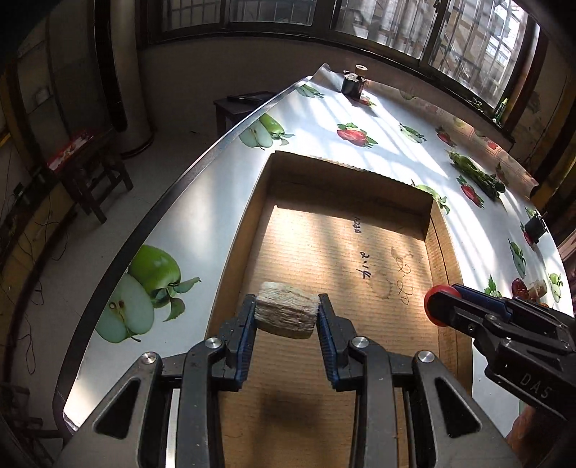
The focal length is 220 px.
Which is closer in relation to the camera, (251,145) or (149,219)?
(149,219)

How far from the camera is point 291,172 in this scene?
0.782 ft

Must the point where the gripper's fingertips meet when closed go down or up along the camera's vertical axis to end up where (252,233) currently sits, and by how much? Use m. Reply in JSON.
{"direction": "up", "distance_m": 0.043}

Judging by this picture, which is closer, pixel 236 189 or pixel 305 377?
pixel 305 377

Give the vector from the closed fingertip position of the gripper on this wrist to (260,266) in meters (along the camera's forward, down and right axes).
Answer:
(0.054, -0.014, -0.022)

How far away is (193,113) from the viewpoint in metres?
1.385

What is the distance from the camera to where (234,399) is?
12.4cm

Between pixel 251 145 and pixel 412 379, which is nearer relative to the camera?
pixel 412 379

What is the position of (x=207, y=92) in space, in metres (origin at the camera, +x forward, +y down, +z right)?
(1.217, -1.049, -0.553)

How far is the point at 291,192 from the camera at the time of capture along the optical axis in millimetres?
237

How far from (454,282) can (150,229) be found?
28.8cm

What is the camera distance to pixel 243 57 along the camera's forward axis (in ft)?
3.209

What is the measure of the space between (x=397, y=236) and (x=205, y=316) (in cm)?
20.8

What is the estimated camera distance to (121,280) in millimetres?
137

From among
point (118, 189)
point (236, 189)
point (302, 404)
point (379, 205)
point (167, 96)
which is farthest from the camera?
point (167, 96)

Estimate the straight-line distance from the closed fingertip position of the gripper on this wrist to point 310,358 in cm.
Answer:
5.7

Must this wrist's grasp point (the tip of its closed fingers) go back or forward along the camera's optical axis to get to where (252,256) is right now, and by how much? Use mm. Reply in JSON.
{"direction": "forward", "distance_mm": 59}

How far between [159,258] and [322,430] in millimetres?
186

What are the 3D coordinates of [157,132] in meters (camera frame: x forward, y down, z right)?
(1.570, -0.994, -1.174)

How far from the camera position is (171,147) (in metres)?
1.452

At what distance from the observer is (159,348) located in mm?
134

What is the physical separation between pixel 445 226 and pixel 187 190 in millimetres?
273

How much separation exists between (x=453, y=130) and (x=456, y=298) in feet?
2.147

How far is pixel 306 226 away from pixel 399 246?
0.341 feet

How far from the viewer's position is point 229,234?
201mm

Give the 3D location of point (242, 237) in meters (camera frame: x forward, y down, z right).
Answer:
(0.169, -0.004, -0.034)

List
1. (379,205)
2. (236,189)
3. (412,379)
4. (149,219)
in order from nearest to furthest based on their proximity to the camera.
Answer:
(412,379), (149,219), (236,189), (379,205)
